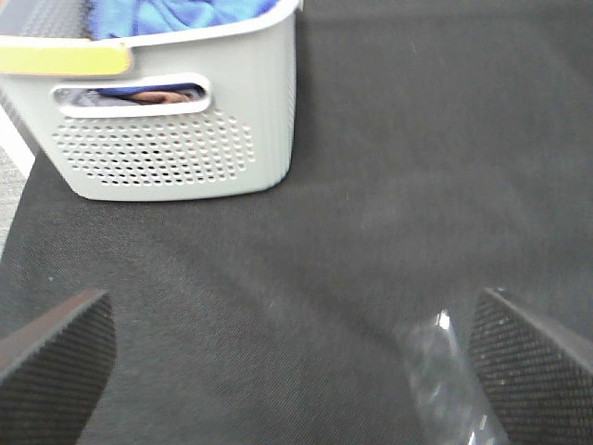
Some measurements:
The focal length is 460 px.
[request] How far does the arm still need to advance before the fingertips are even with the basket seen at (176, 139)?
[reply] About 0.288 m, forward only.
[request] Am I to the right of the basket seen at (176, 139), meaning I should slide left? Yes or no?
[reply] Yes
